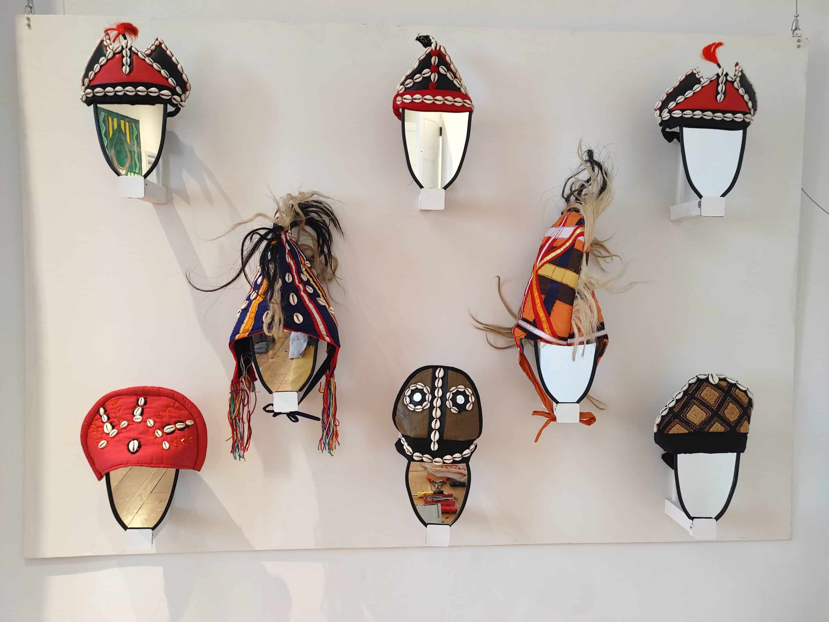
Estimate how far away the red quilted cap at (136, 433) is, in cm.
100.9
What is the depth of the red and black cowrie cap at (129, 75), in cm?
93.5
